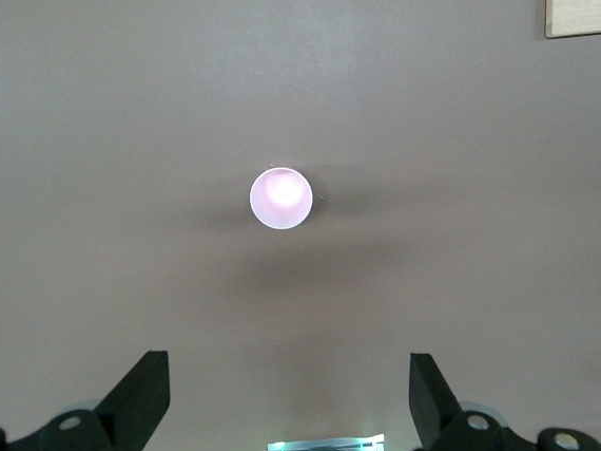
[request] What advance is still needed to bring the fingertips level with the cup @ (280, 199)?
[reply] 378 millimetres
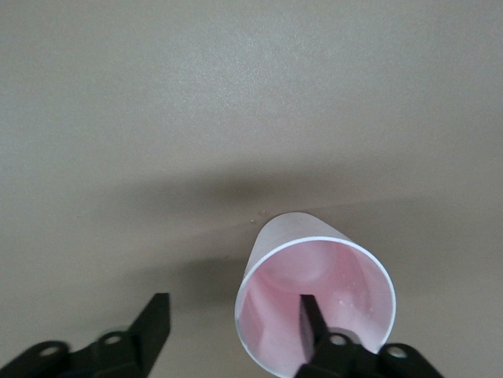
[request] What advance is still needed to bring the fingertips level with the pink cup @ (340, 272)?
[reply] 39 millimetres
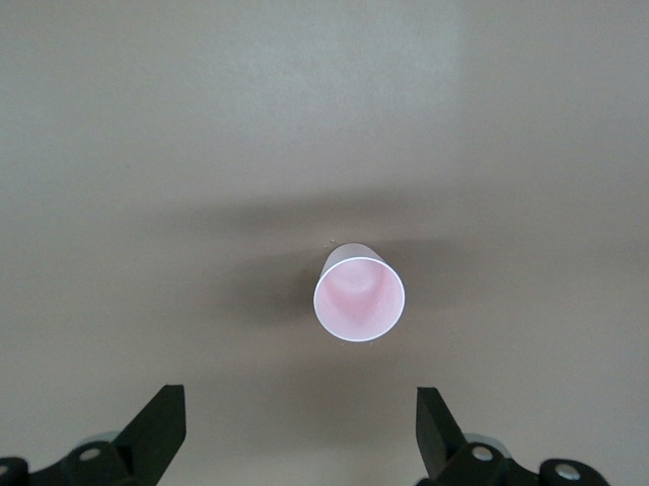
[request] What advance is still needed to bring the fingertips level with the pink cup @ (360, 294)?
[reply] 245 millimetres
